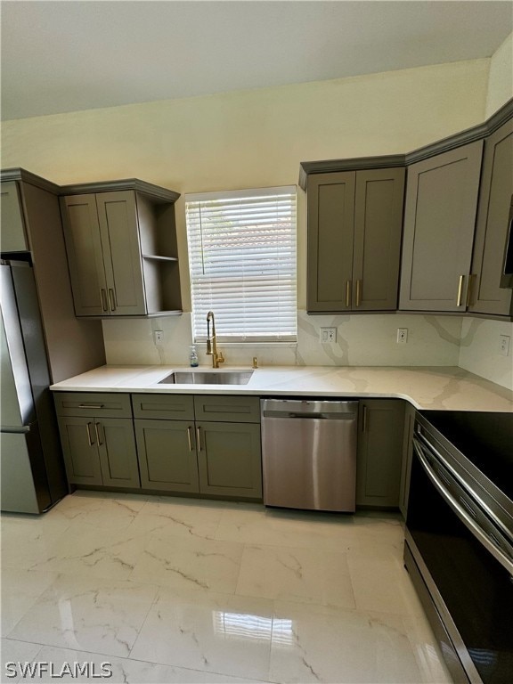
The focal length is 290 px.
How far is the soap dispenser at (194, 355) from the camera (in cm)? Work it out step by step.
Opposite edges: (193, 343), (195, 367)
Physical span ≈ 21.5 cm
Span in the image = √((195 − 193)² + (367 − 343)²) = 24 px
Depth = focal length × physical span / span in the image = 290 × 21.5 / 24 = 259.8 cm
